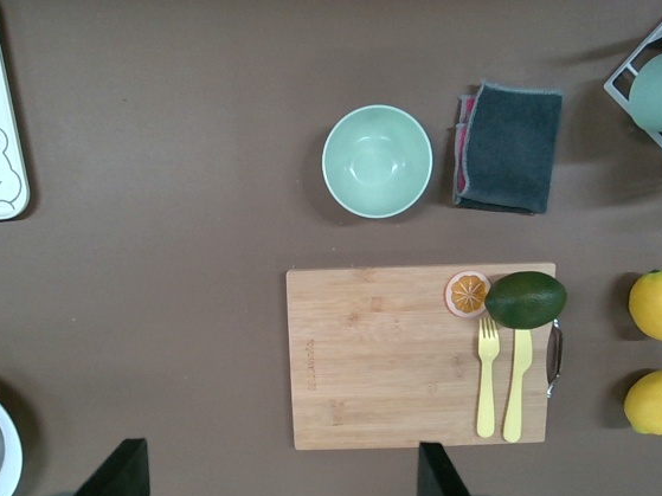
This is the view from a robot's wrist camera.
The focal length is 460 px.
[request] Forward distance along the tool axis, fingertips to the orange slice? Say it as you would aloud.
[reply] three hundred ninety-five millimetres
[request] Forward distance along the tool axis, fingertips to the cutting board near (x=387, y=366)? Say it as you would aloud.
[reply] four hundred nine millimetres
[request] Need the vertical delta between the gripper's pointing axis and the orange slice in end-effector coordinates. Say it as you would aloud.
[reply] thirteen millimetres up
